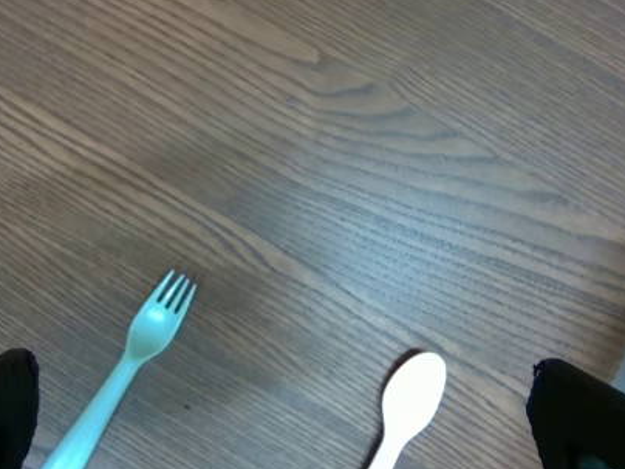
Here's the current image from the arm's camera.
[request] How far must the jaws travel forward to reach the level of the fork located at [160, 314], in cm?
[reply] 16.6cm
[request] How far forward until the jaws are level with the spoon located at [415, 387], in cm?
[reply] 15.3cm
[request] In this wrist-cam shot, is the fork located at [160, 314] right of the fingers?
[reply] nope
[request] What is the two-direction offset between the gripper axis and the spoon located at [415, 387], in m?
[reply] right: 0.078m, then down: 0.166m
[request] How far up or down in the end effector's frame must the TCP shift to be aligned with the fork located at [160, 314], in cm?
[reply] down: 12.1cm
